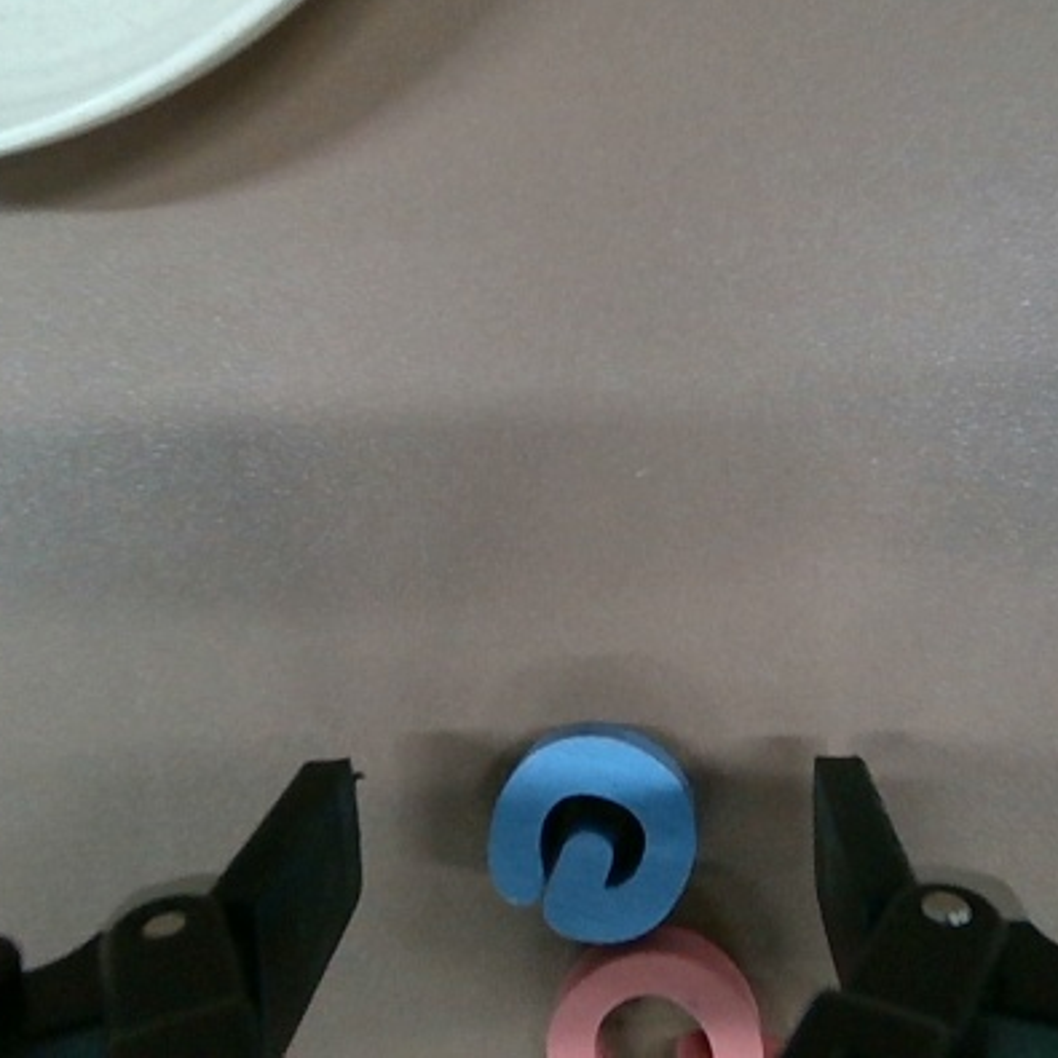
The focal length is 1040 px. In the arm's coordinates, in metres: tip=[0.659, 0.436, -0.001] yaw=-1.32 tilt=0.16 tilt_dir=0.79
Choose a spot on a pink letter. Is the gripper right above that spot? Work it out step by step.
Pink letter: at (657, 1005)
Spot straight below the gripper: (583, 796)
Offset right in the image ~ 0.011 m
Offset up in the image ~ -0.033 m
Image right, in the arm's axes = (cos(yaw), sin(yaw)) = (cos(-1.32), sin(-1.32)) = (0.248, -0.969)
Image up, in the arm's axes = (-sin(yaw), cos(yaw)) = (0.969, 0.248)
Move = offset right * image right + offset up * image up = 0.011 * (0.248, -0.969) + (-0.033) * (0.969, 0.248) = (-0.029, -0.019) m
Target = tip + move = (0.659, 0.436) + (-0.029, -0.019) = (0.630, 0.417) m
Length of the move = sqrt((-0.029)**2 + (-0.019)**2) = 0.035 m
Lined up (within 0.02 m)? 0.035 >= 0.02, so no
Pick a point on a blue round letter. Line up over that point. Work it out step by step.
Blue round letter: at (590, 831)
Spot straight below the gripper: (583, 796)
Offset right in the image ~ 0.002 m
Offset up in the image ~ -0.004 m
Image right, in the arm's axes = (cos(yaw), sin(yaw)) = (cos(-1.32), sin(-1.32)) = (0.248, -0.969)
Image up, in the arm's axes = (-sin(yaw), cos(yaw)) = (0.969, 0.248)
Move = offset right * image right + offset up * image up = 0.002 * (0.248, -0.969) + (-0.004) * (0.969, 0.248) = (-0.003, -0.003) m
Target = tip + move = (0.659, 0.436) + (-0.003, -0.003) = (0.656, 0.433) m
Length of the move = sqrt((-0.003)**2 + (-0.003)**2) = 0.004 m
Lined up already (within 0.02 m)? 0.004 < 0.02, so yes
